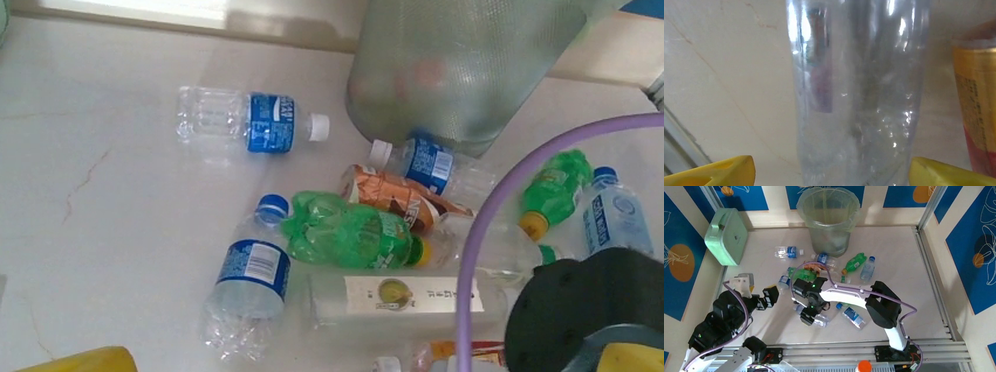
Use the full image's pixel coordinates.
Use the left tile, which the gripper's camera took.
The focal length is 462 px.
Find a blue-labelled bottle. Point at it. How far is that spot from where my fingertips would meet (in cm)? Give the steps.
Where the fingertips would meet: pixel (366, 368), depth: about 9.4 cm
Blue-labelled bottle: pixel (251, 120), depth: about 47.4 cm
Forward = object depth - fingertip depth = 47.4 - 9.4 = 38.0 cm
Right of the fingertips: about -11.2 cm
Down from the fingertips: about -11.5 cm
Total distance = sqrt(forward^2 + right^2 + down^2) = sqrt(38.0^2 + (-11.2)^2 + (-11.5)^2) = 41.3 cm
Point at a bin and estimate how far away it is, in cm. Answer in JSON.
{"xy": [476, 59], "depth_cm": 44.8}
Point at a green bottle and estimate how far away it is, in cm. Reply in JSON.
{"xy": [352, 228], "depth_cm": 38.1}
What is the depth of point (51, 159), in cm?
44.3
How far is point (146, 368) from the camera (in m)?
0.350
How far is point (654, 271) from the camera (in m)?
0.171
